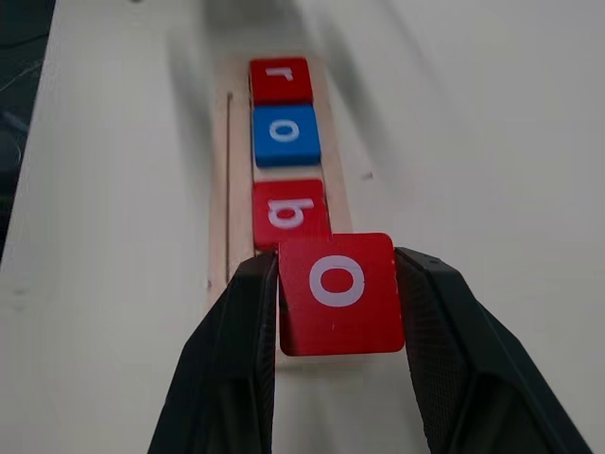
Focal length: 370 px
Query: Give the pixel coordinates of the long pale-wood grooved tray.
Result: (223, 189)
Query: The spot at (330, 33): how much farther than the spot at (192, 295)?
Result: 2.9 in.
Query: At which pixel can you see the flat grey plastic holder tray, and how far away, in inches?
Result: Can't see any flat grey plastic holder tray.
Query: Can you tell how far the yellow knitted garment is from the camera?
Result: Not in view.
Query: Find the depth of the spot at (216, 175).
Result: 6.7 in.
